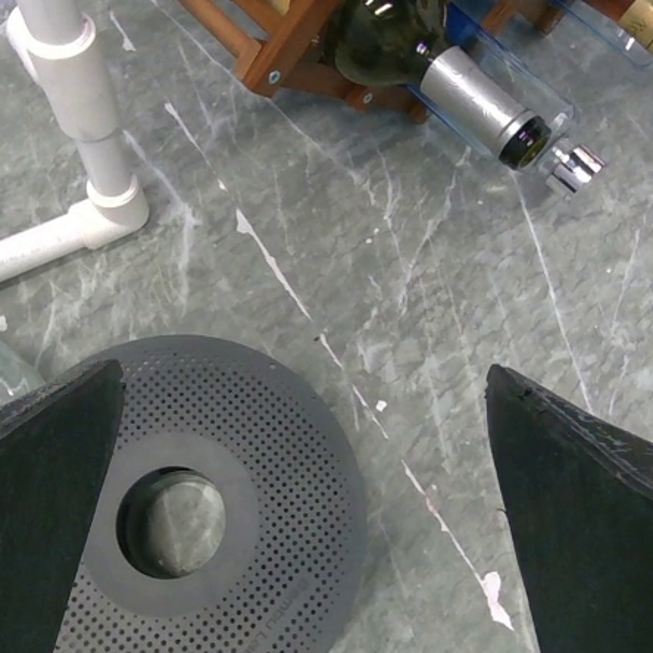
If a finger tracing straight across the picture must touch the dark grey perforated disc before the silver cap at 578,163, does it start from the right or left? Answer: Left.
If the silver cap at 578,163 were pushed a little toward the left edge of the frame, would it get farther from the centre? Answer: No.
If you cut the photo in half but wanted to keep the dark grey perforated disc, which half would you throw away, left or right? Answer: Right.
